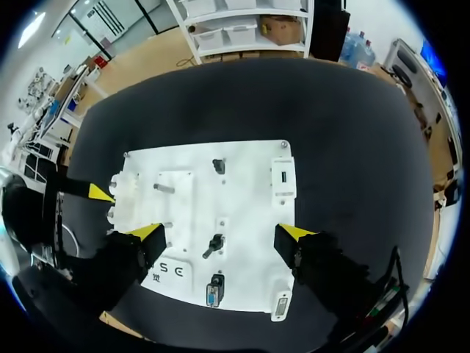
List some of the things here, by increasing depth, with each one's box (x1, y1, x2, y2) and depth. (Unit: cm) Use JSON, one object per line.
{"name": "metal peg", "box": [153, 183, 175, 194], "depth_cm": 18.6}
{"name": "white plastic board", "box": [108, 140, 294, 313], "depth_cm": 20.1}
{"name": "white metal shelf", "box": [198, 33, 306, 57], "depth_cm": 103.2}
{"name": "brown cardboard box", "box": [260, 50, 303, 58], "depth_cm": 113.1}
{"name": "brown cardboard box", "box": [242, 51, 260, 58], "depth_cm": 114.8}
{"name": "brown cardboard box", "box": [222, 52, 240, 62], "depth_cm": 117.0}
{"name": "brown cardboard box", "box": [202, 55, 222, 64], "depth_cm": 122.7}

